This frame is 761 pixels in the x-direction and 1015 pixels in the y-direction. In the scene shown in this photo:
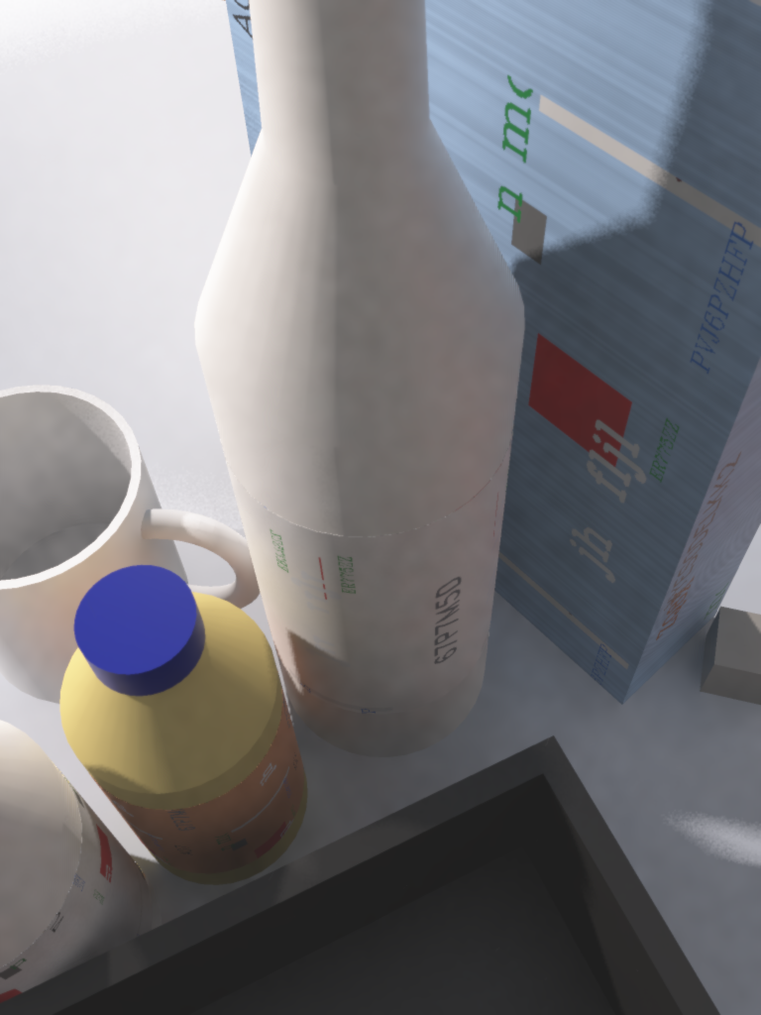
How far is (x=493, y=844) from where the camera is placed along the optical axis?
34.0 centimetres

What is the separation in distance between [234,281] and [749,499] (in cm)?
17.4

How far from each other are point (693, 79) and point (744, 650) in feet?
0.75

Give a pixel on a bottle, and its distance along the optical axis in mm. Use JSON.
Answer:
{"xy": [184, 725], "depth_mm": 274}

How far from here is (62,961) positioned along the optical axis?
277mm

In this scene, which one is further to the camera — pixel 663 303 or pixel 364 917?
pixel 364 917

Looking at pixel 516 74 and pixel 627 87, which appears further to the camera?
pixel 516 74

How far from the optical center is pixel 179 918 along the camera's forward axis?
282 millimetres

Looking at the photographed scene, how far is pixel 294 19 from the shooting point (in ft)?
0.56

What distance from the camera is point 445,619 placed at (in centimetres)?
30.5

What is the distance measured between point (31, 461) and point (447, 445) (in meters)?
0.22

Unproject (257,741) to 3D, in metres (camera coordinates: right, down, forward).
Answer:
(-0.033, 0.063, 0.288)

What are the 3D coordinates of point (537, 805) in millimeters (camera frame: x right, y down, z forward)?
(47, 89, 321)

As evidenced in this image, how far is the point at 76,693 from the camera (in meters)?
0.28

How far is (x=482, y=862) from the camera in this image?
0.35 m

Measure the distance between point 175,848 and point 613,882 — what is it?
0.13m

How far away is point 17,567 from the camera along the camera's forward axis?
16.76 inches

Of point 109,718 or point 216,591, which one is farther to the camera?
point 216,591
